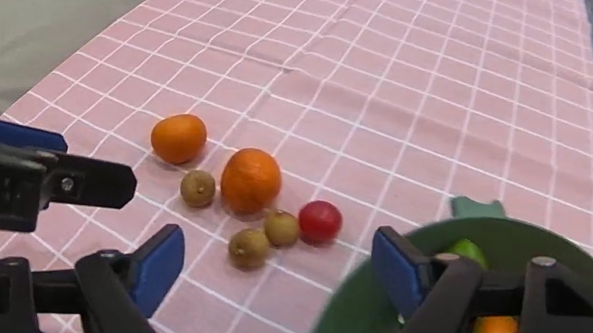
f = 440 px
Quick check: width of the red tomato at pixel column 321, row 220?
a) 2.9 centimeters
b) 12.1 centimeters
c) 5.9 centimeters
a)
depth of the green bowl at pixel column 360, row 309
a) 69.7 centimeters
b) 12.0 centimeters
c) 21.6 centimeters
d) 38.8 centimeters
c)
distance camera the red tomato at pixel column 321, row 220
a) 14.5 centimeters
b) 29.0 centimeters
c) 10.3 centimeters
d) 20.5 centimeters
b)
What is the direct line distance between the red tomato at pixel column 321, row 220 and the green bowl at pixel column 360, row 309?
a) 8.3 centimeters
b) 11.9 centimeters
a)
